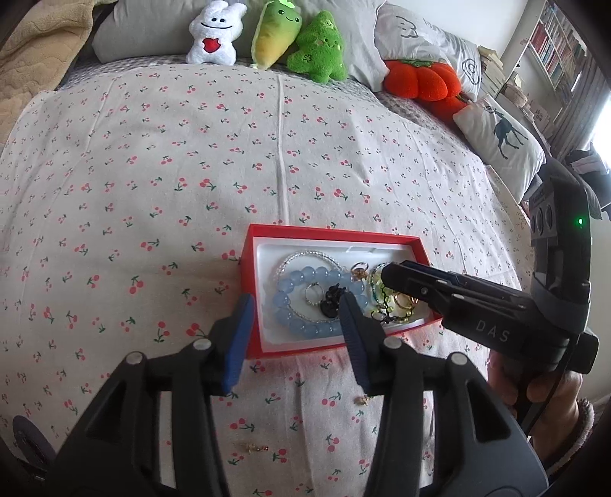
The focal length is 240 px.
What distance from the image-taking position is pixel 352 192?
289 millimetres

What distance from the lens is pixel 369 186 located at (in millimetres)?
317

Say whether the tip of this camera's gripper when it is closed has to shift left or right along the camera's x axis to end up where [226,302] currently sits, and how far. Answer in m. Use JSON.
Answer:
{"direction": "left", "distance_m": 0.057}

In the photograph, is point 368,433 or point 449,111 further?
point 449,111

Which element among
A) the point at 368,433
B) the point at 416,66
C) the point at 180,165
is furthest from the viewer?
the point at 416,66

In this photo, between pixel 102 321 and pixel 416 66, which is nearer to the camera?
pixel 102 321

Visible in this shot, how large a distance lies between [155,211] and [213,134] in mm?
139

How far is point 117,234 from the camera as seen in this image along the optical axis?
17.9cm

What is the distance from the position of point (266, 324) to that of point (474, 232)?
0.449 metres

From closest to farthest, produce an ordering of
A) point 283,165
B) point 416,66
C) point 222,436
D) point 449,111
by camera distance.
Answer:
point 222,436 → point 283,165 → point 416,66 → point 449,111

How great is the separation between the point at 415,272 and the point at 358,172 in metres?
0.216

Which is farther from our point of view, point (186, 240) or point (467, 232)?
point (467, 232)

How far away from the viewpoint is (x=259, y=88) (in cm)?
32.0

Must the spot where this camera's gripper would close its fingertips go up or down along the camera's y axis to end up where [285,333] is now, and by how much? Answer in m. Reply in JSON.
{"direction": "down", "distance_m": 0.027}

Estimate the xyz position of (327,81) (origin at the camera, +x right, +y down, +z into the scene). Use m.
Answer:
(0.082, -0.402, 0.489)

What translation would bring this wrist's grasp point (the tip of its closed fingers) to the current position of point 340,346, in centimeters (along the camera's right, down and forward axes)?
(3.0, 3.5, 1.3)

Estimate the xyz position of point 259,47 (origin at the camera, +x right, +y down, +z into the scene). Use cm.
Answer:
(-7.8, -42.4, 38.3)

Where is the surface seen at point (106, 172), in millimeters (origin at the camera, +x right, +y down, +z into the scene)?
(-225, -82, 204)

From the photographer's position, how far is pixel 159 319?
6.15 inches

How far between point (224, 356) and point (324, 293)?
0.118 metres

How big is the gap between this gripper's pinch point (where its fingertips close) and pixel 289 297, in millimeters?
40

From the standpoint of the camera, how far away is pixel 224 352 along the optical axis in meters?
0.077

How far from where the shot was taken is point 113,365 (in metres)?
0.122

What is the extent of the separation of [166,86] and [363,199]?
1.121ft

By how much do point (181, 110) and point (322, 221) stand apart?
0.252 m

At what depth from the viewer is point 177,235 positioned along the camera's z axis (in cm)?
19.9

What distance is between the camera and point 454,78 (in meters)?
0.548
